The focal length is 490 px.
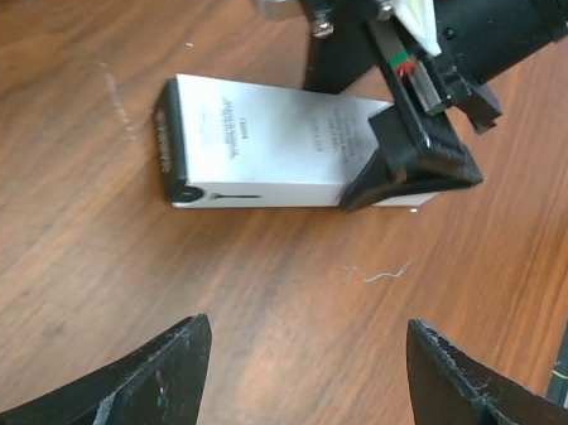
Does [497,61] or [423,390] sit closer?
[423,390]

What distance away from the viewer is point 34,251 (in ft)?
0.758

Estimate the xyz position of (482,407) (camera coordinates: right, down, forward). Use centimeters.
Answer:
(3.3, 3.3, 7.7)

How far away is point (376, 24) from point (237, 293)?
0.150 metres

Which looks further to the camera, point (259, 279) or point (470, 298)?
point (470, 298)

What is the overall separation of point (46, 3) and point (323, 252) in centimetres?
19.7

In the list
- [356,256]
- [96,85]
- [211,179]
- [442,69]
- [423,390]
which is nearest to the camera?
[423,390]

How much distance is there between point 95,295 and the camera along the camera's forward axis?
0.234 meters

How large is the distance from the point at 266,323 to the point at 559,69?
1.337 feet

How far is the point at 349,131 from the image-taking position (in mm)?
284

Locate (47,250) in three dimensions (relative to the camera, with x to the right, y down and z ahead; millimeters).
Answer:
(-107, 18, 233)

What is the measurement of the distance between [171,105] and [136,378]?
17.6 cm

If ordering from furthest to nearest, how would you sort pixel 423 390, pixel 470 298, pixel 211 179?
pixel 470 298 → pixel 211 179 → pixel 423 390

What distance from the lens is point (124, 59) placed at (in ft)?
0.921

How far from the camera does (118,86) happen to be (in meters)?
0.274

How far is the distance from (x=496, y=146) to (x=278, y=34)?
197 millimetres

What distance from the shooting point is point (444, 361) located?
10.2 cm

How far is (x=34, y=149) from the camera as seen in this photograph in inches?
9.67

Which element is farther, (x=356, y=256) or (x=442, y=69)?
(x=356, y=256)

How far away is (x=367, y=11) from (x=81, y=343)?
0.598 ft

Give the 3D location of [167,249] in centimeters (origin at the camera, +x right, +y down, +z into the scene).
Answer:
(-5.9, 1.9, 25.5)

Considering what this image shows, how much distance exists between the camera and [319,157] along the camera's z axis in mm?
269

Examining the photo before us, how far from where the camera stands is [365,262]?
0.302 meters
